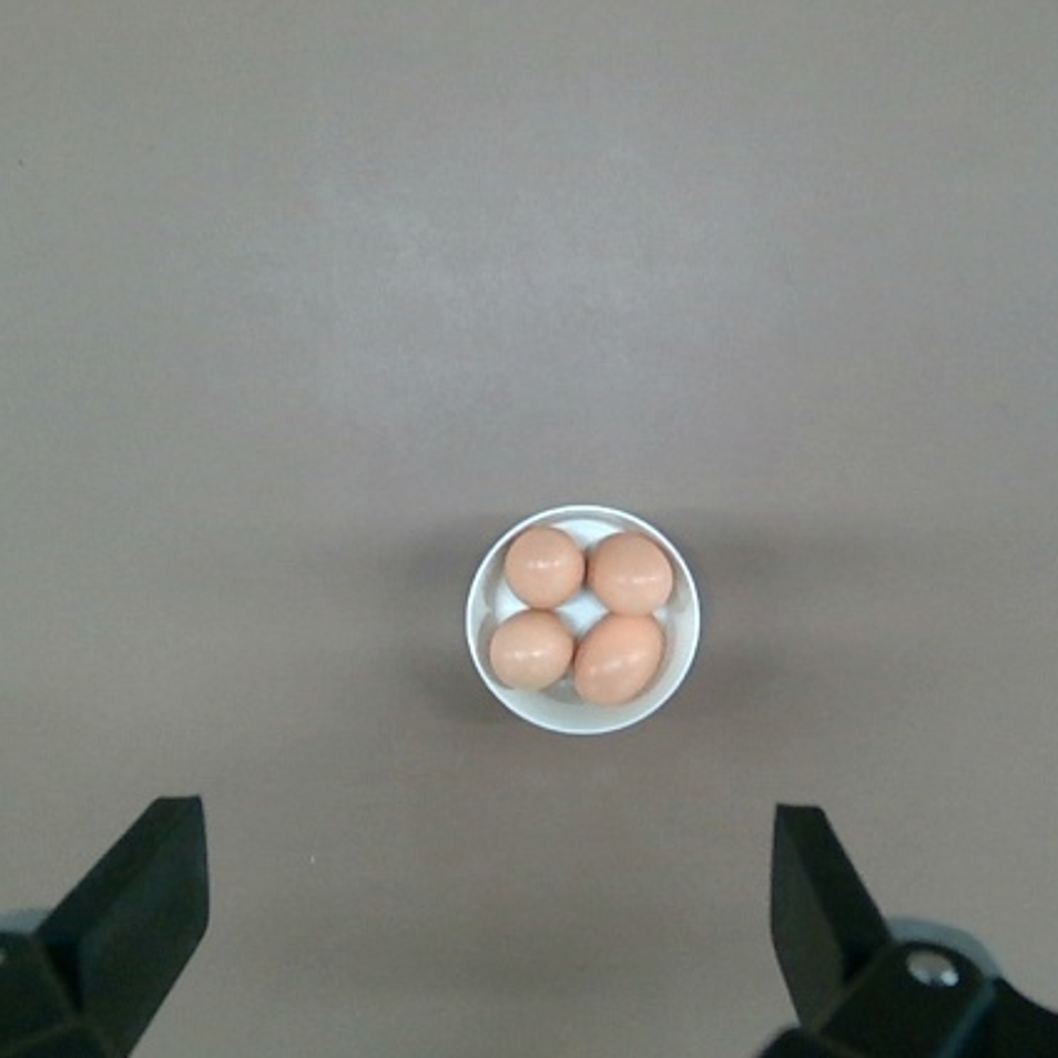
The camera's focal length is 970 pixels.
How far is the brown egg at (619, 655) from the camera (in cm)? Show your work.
Real size ≈ 4.5 cm
Edges: (619, 616), (619, 703)
Apparent size = 703 - 616 = 87 px
Depth = focal length · real size / apparent size = 970 · 4.5 / 87 = 50.2 cm
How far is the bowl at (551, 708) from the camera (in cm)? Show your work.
Real size ≈ 12.1 cm
Edges: (466, 619), (698, 619)
Apparent size = 698 - 466 = 232 px
Depth = focal length · real size / apparent size = 970 · 12.1 / 232 = 50.6 cm
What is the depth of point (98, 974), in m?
0.12
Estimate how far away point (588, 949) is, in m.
0.56
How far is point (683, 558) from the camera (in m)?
0.54
